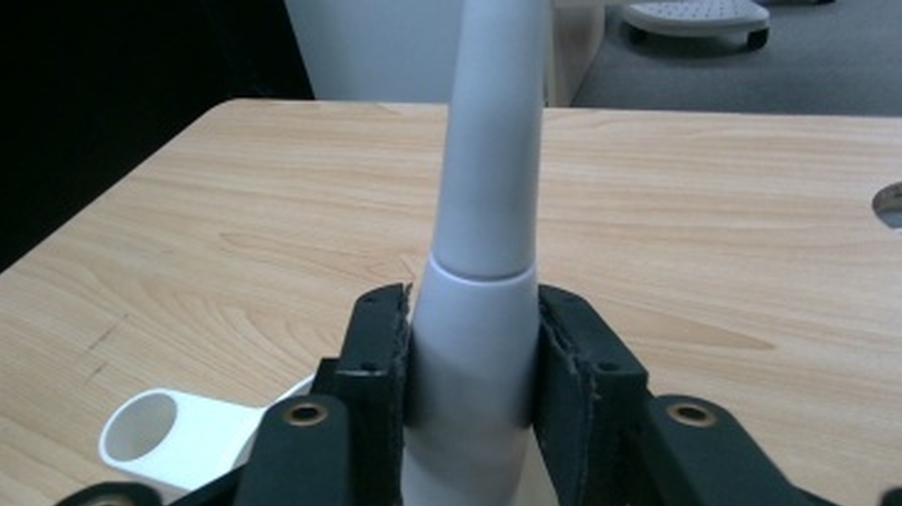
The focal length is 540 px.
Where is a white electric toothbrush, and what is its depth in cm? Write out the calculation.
Location: (475, 318)
Edge pixels: (420, 290), (535, 299)
Size in the image = sqrt((535 - 420)**2 + (299 - 290)**2) = 115 px
Actual size ~ 1.8 cm
Distance = focal length * actual size / size in the image = 540 * 1.8 / 115 = 8.5 cm
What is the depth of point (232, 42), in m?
1.40
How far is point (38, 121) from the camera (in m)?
1.10
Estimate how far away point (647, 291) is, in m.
0.26
